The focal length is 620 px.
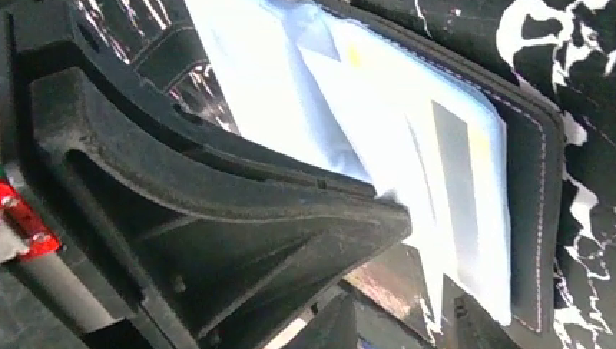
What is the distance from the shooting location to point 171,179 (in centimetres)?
14.5

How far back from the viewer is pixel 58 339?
140 mm

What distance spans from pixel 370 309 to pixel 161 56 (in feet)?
0.611

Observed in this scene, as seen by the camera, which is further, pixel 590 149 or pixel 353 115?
pixel 353 115

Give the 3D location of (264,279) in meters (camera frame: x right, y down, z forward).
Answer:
(-0.012, 0.031, 0.182)

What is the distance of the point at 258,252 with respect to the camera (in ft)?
0.596

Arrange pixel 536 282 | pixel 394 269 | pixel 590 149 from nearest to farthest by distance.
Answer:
pixel 590 149 → pixel 536 282 → pixel 394 269

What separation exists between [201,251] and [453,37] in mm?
86

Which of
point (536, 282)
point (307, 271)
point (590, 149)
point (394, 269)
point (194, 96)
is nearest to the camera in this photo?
point (590, 149)

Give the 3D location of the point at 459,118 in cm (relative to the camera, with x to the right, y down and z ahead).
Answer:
(3.6, -1.3, 14.4)

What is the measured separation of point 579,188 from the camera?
14.0cm

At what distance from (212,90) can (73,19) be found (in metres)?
0.153

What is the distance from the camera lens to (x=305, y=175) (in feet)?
0.618

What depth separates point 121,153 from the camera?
0.434 feet

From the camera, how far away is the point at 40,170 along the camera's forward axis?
124mm

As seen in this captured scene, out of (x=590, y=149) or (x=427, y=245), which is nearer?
(x=590, y=149)

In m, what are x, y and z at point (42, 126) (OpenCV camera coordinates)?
(-0.048, -0.009, 0.125)

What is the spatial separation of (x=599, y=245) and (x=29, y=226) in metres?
0.127

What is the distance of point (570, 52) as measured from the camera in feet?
0.385

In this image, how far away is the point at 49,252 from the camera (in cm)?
12.9

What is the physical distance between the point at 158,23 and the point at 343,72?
15.6 centimetres

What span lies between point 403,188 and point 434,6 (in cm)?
6.5

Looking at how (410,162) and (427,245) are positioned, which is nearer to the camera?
(410,162)
